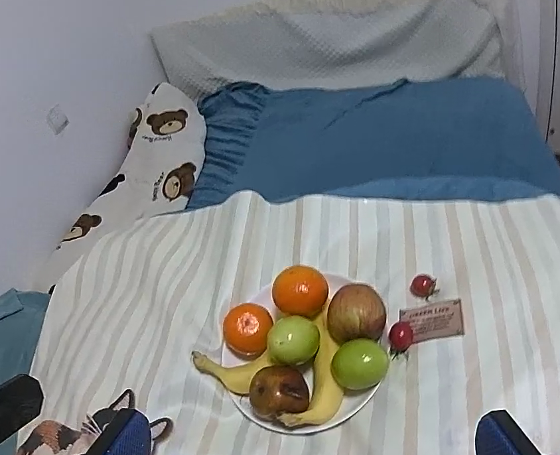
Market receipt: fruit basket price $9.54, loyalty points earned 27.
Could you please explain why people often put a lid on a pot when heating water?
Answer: A lid traps heat and steam, so the water heats up faster and uses less energy.
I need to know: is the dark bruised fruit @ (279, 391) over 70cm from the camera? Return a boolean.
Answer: False
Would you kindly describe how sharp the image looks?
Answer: Slightly soft and grainy
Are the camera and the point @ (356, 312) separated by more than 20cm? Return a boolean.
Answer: True
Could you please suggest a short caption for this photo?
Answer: Plate of fruit on striped fabric
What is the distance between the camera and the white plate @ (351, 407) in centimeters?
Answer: Roughly 39.8cm.
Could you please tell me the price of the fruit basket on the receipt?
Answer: The fruit basket's price is $9.54.
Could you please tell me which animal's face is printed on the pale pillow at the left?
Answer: A brown bear
